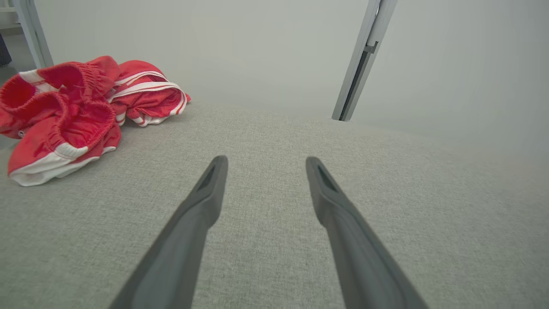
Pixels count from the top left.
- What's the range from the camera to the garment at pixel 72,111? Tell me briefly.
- I'd say 237mm.
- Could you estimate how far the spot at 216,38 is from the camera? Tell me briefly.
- 630mm from the camera.
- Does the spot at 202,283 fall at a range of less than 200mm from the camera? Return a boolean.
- True
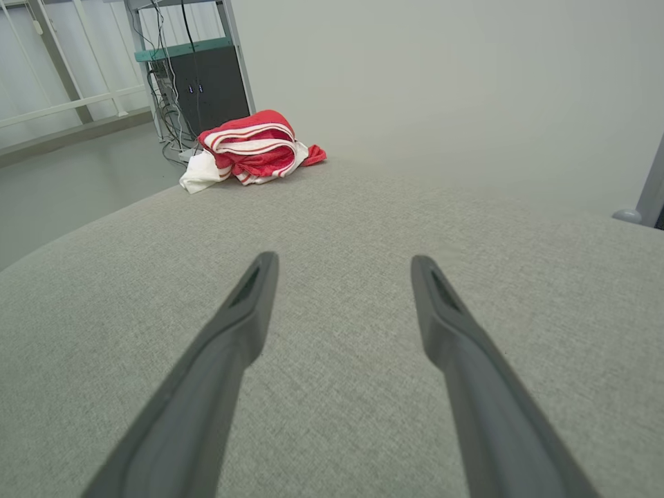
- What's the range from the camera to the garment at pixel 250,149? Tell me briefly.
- I'd say 446mm.
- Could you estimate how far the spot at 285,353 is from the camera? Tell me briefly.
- 213mm from the camera.
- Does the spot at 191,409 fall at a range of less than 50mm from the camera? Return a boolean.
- False
